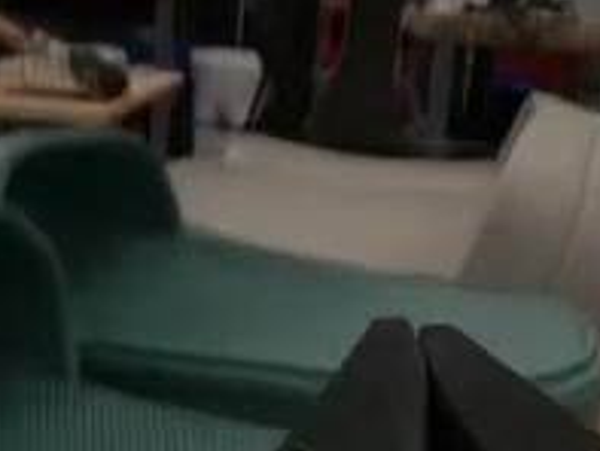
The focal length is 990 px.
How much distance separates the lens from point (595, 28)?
2.304 metres

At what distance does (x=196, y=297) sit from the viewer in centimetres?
26.7

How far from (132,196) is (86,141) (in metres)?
0.030

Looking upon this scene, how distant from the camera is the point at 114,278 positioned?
27.6 cm

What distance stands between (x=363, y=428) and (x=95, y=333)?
0.174 metres

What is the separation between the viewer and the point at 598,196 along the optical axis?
0.299 metres

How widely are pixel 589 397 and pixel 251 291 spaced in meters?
0.094

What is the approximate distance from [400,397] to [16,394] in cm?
13.7

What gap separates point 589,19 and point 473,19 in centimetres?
27.7

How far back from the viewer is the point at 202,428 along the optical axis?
200 millimetres

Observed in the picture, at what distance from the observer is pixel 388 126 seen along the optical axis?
707 millimetres

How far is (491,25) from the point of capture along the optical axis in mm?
2326

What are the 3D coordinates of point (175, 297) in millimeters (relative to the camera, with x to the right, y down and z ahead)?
(-33, 19, 267)

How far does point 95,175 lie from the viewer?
0.913 feet

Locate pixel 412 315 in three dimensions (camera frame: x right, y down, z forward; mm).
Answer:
(30, 24, 264)

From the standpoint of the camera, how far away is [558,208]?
0.964ft

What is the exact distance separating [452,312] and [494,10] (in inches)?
88.87

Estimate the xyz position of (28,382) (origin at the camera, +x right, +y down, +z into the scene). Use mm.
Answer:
(-56, 33, 207)
